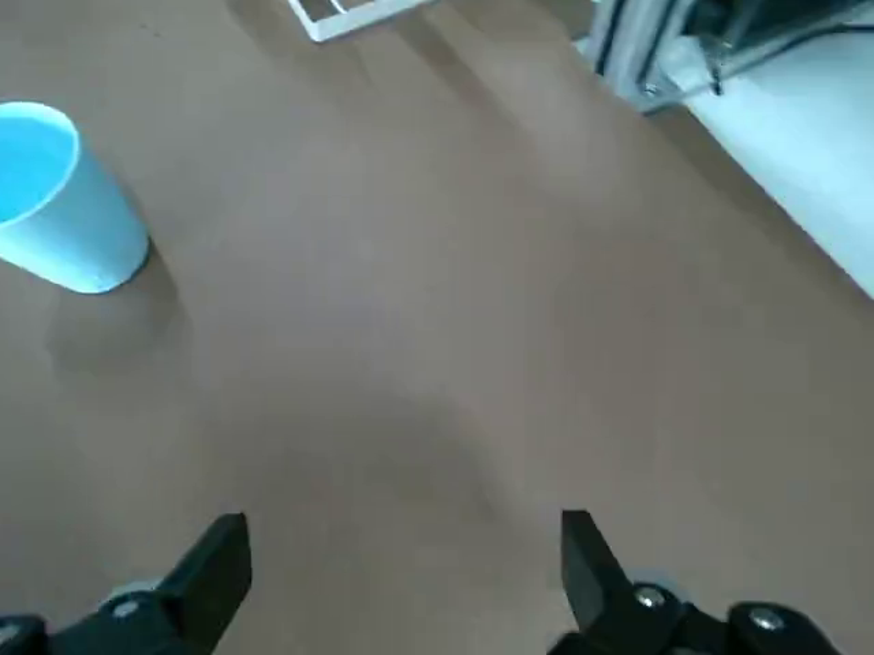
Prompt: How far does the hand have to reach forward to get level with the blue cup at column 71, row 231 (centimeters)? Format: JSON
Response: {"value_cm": 12.6}

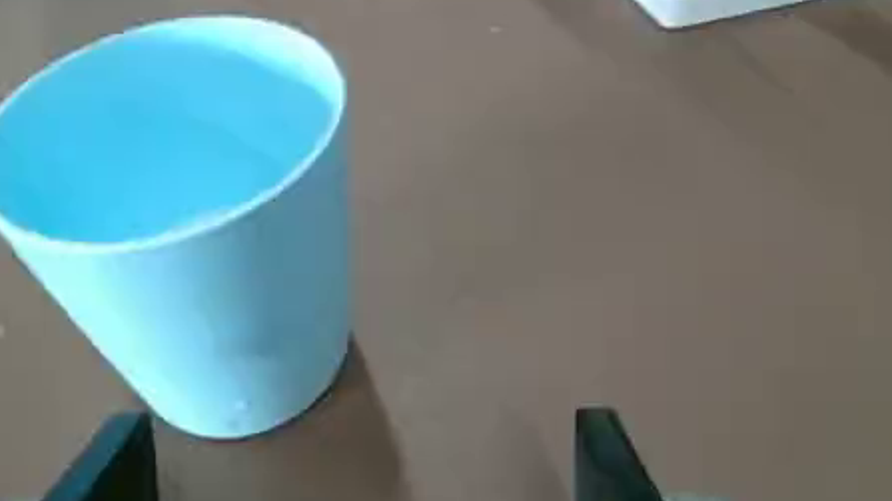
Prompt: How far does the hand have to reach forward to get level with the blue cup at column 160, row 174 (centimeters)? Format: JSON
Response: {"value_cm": 4.9}

